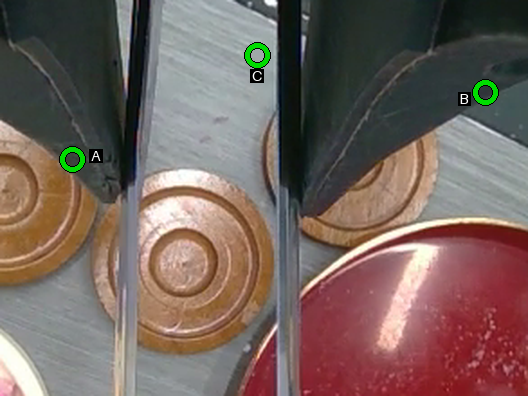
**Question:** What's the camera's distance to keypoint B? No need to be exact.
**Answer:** 87 millimeters.

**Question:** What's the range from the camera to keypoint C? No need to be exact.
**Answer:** 441 millimeters.

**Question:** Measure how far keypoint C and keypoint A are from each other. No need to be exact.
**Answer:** 340 millimeters.

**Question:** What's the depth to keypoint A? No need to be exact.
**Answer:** 112 millimeters.

